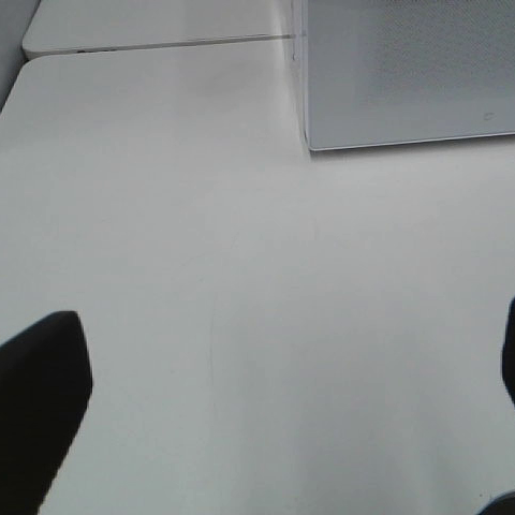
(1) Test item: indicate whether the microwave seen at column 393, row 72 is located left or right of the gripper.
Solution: right
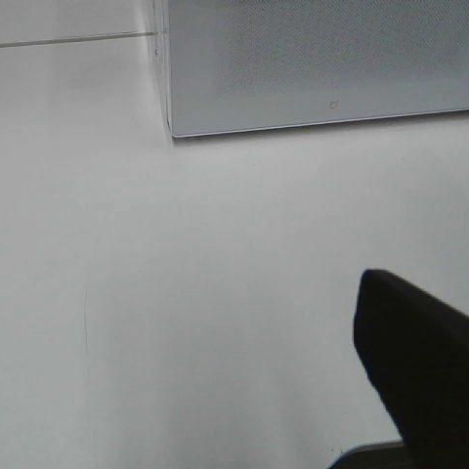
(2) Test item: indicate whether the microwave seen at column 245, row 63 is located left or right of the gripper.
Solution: right
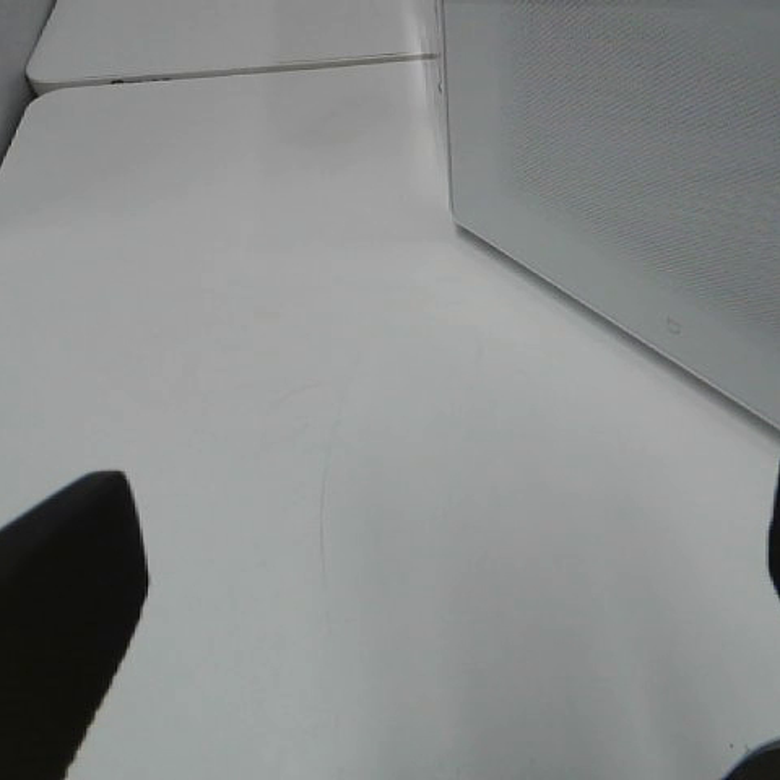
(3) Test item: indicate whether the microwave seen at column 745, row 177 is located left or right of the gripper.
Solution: right
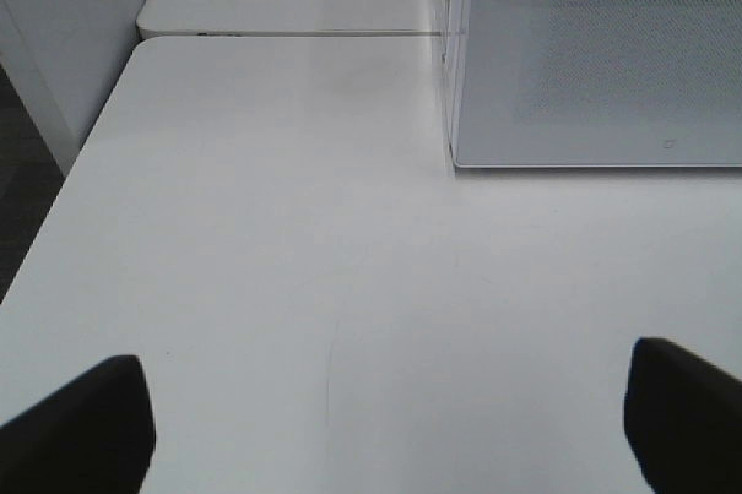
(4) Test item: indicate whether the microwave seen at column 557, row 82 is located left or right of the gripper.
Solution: right
